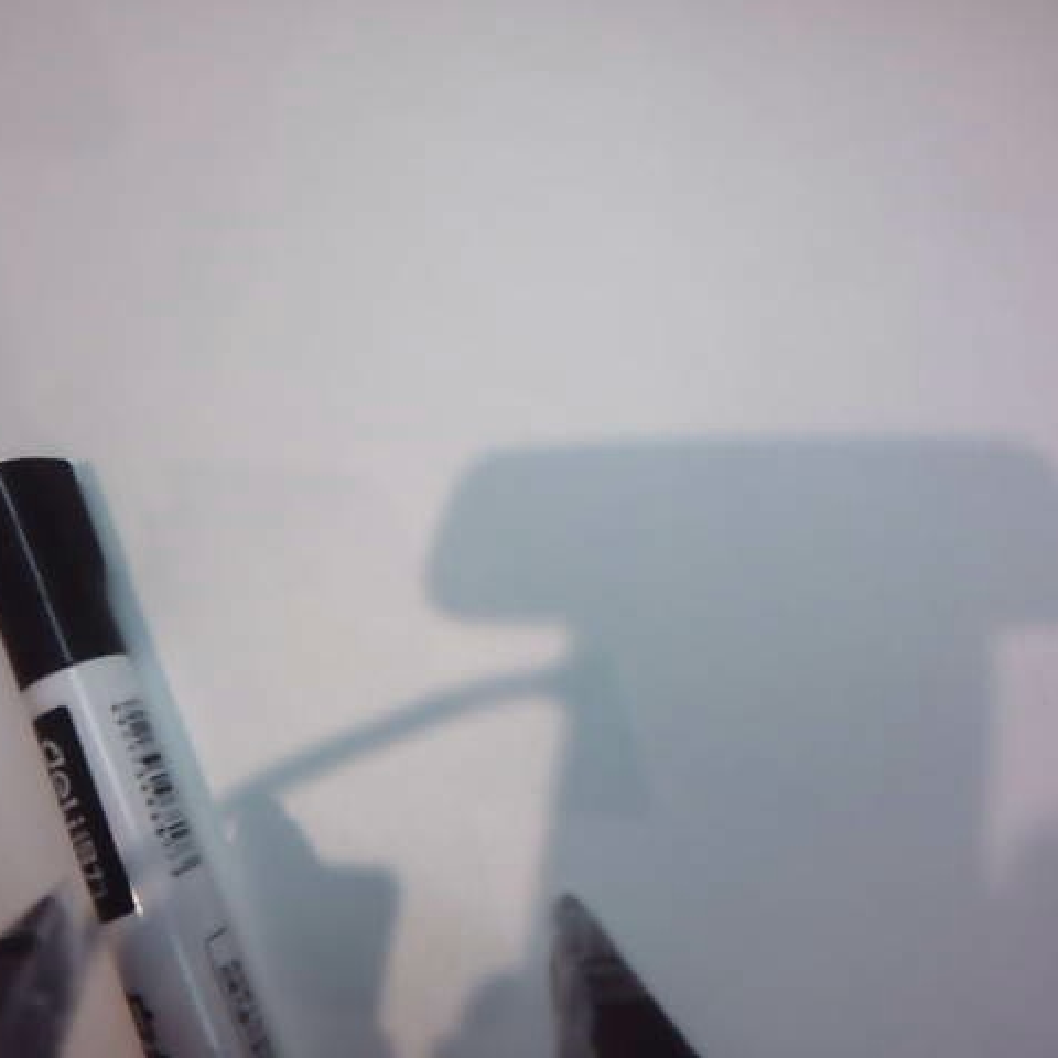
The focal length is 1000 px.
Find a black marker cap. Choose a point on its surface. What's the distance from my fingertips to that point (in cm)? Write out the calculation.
Where the fingertips would meet: pixel (309, 916), depth ≈ 9.6 cm
Black marker cap: pixel (20, 508), depth ≈ 13.8 cm
Forward = object depth − fingertip depth = 13.8 − 9.6 = 4.2 cm
Right of the fingertips ≈ -4.3 cm
Down from the fingertips ≈ -4.0 cm
Distance = √(forward² + right² + down²) = √(4.2² + (-4.3)² + (-4.0)²) = 7.2 cm
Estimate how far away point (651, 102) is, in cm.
14.4
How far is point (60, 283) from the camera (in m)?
0.16
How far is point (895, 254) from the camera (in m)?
0.14
